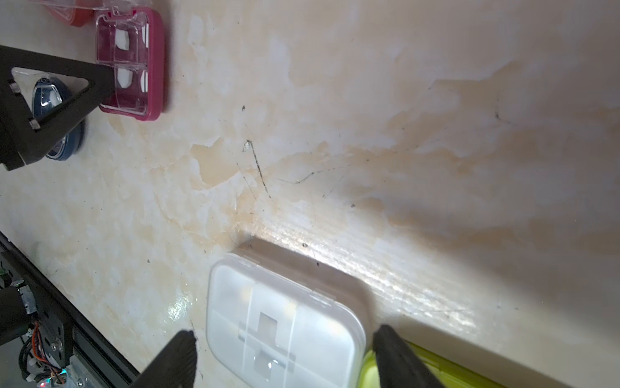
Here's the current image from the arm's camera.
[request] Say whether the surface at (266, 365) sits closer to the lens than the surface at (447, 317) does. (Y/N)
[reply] N
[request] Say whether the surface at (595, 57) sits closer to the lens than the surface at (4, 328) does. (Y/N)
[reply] Y
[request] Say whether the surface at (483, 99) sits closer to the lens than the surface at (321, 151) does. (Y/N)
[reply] Y
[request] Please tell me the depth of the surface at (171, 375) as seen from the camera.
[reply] Approx. 0.075m
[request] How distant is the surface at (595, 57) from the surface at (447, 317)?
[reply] Approx. 0.108m
